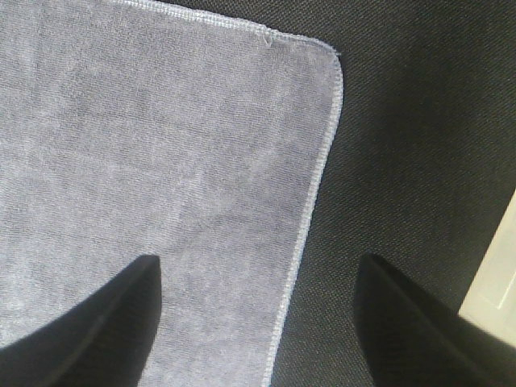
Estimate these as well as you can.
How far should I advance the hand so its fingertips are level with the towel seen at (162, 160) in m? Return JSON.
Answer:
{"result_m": 0.135}
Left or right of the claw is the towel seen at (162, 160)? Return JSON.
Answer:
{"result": "left"}
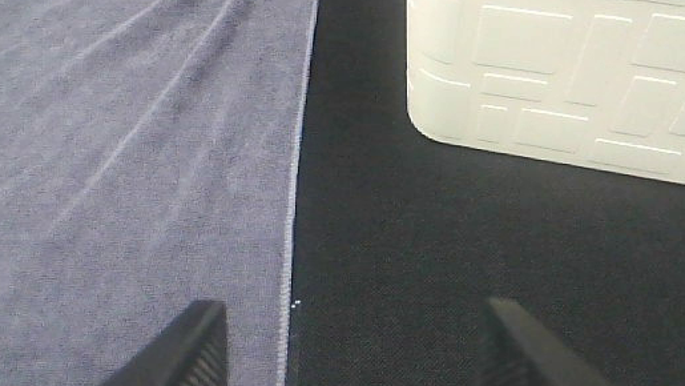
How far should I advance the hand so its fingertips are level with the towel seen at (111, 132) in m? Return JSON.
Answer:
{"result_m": 0.354}
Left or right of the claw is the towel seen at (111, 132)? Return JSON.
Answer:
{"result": "left"}
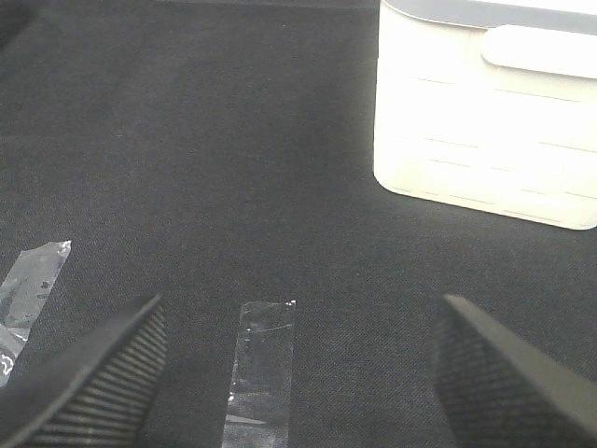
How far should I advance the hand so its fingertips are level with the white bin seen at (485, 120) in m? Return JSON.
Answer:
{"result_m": 0.255}
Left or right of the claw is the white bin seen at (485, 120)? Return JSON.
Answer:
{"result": "right"}
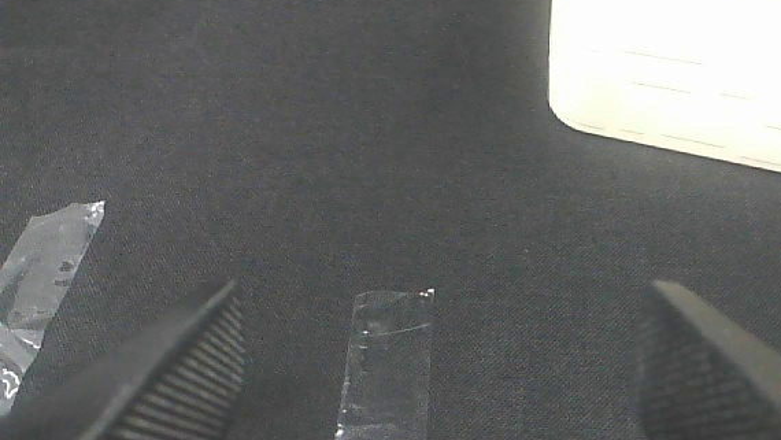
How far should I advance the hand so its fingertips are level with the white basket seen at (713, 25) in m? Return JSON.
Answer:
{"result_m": 0.255}
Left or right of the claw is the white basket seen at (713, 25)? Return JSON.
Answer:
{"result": "right"}
